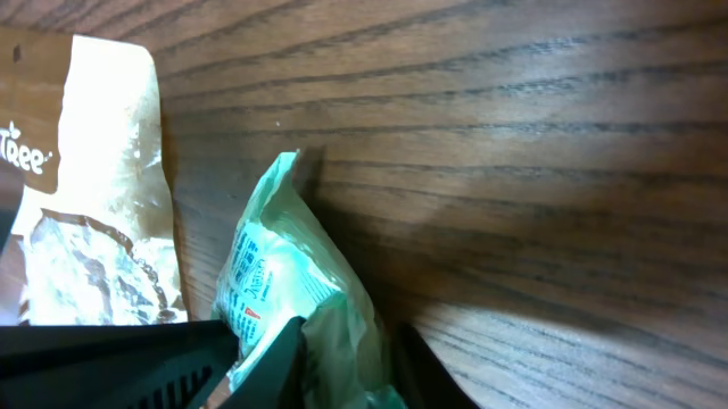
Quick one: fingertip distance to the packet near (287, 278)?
25mm from the fingertips.
